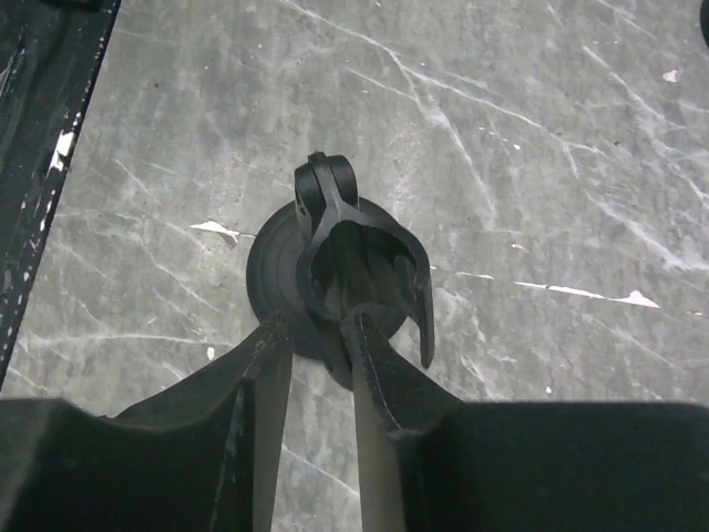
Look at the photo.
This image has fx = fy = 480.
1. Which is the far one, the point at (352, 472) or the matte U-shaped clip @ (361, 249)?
Probably the point at (352, 472).
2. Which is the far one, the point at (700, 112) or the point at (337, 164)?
Probably the point at (700, 112).
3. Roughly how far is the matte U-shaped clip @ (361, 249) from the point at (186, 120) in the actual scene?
Roughly 9.7 in in a straight line.
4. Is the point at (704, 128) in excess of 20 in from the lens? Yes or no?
no
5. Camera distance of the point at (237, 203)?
13.5 in, roughly.
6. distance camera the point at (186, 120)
Somewhere near 13.9 in.
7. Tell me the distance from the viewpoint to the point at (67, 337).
It's 12.6 in away.
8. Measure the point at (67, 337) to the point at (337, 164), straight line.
About 10.2 in.
